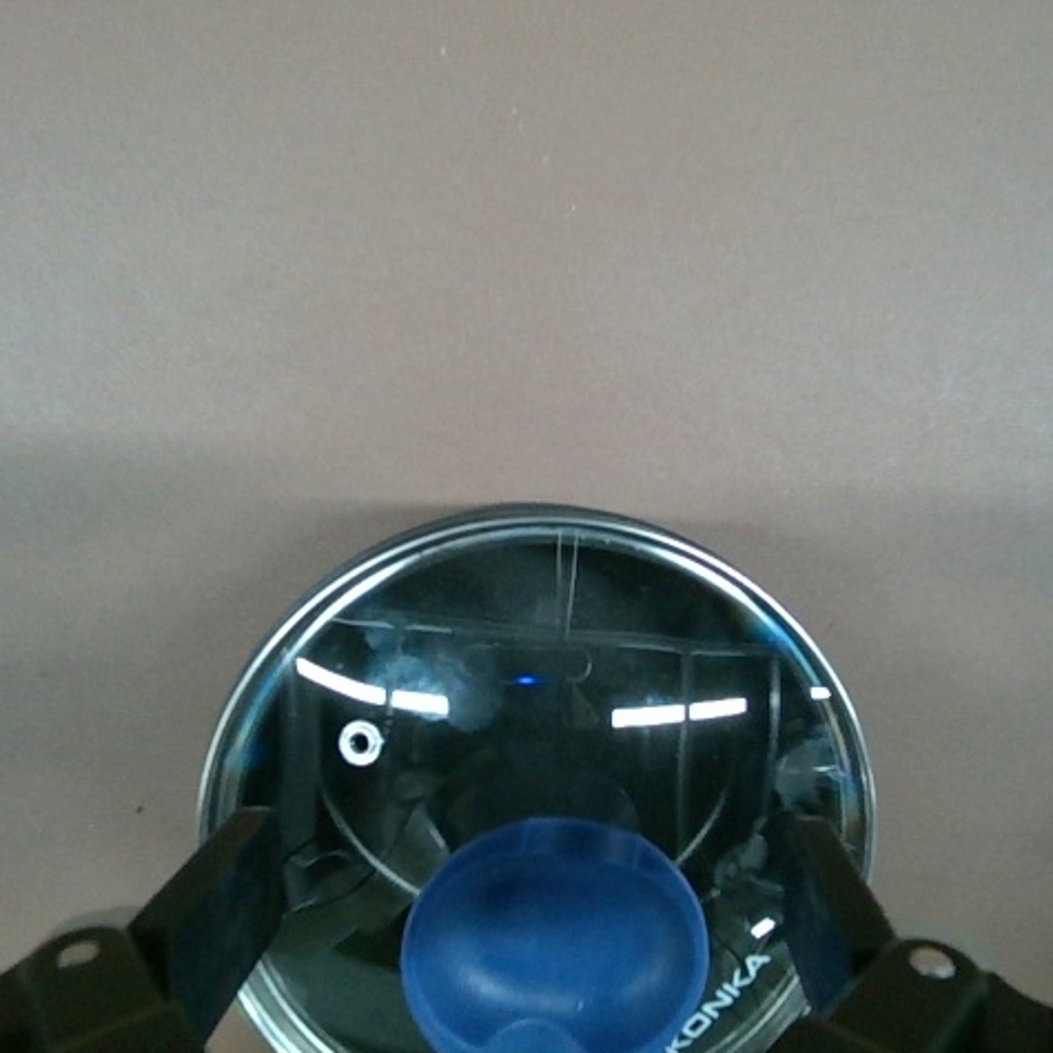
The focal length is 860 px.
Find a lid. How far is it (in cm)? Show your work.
Position in the image: (515, 663)
Edges: (202, 786), (869, 782)
Span in pixels = √((869 − 202)² + (786 − 782)²) = 667 px
Real span ≈ 16.9 cm
Depth = focal length × real span ÷ span in pixels = 860 × 16.9 ÷ 667 = 21.8 cm
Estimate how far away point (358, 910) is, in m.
0.224
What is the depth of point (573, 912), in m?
0.170
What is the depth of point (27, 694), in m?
0.286
